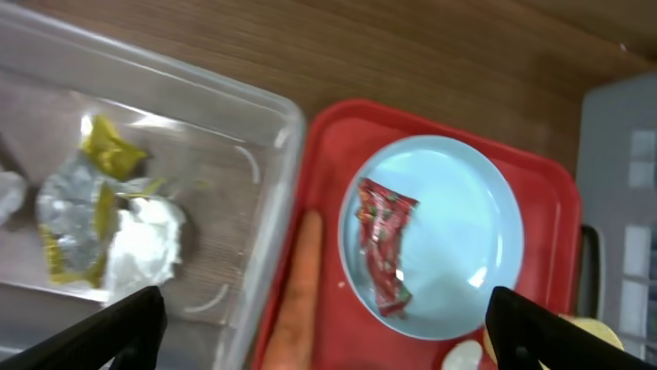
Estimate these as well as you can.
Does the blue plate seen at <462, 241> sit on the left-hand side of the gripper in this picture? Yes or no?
no
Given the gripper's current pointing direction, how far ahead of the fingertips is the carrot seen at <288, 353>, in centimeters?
about 9.8 centimeters
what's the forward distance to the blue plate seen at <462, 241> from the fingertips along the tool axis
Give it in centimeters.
about 20.0 centimeters
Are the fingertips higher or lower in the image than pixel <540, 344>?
higher
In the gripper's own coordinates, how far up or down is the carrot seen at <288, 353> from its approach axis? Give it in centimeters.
down 15.1 centimeters
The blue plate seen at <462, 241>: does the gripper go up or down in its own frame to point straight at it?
down
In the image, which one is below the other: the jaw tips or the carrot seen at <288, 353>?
the carrot seen at <288, 353>
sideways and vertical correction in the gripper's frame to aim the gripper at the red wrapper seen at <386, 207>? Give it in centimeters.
right 5.0 centimeters / down 7.1 centimeters
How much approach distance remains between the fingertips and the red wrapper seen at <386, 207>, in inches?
about 7.1 inches
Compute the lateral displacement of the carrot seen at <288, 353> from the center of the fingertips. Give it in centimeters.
left 3.0 centimeters
